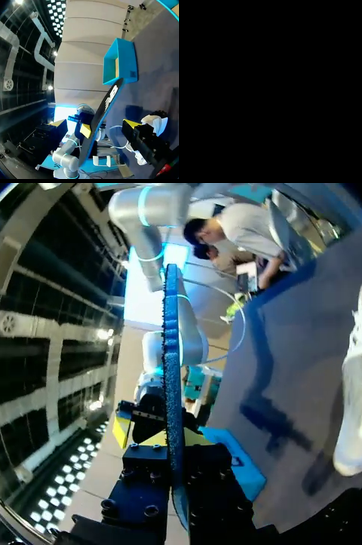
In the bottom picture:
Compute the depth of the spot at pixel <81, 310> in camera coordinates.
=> Close to 150.5 inches.
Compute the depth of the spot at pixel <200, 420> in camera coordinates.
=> Close to 73.1 inches.
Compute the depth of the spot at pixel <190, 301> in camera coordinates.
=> Close to 79.7 inches.
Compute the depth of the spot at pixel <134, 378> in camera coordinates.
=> Close to 95.2 inches.
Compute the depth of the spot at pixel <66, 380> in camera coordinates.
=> Close to 150.5 inches.
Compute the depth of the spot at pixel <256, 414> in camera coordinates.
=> Close to 19.1 inches.
